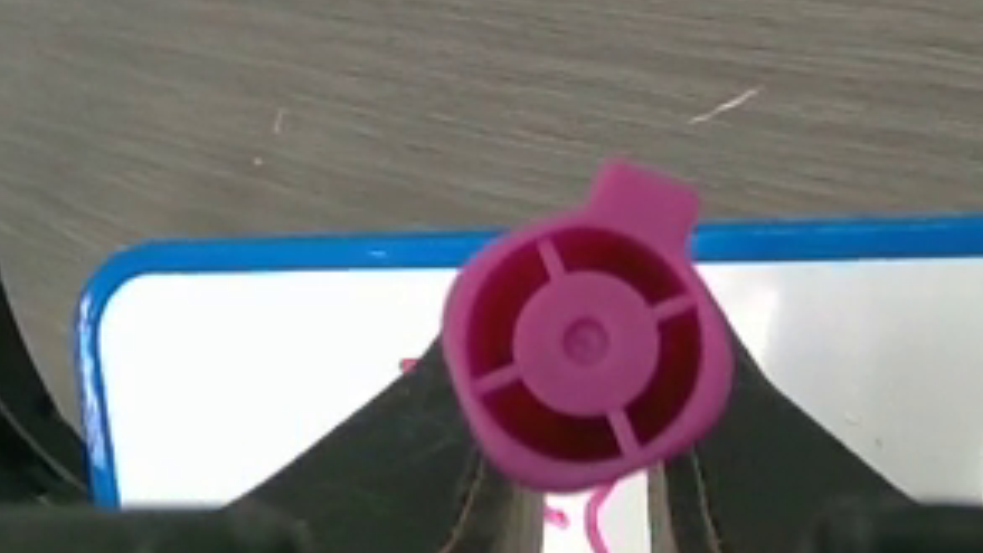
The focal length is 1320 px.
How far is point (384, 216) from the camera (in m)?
0.44
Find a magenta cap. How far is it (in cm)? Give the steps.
Location: (592, 363)
Edge pixels: (553, 223), (635, 471)
Apparent span = √((635 - 553)² + (471 - 223)²) = 261 px
Actual span ≈ 1.7 cm
Distance from the camera = focal length · actual span / apparent span = 1320 · 1.7 / 261 = 8.6 cm
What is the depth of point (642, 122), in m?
0.41
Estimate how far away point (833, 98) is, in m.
0.39
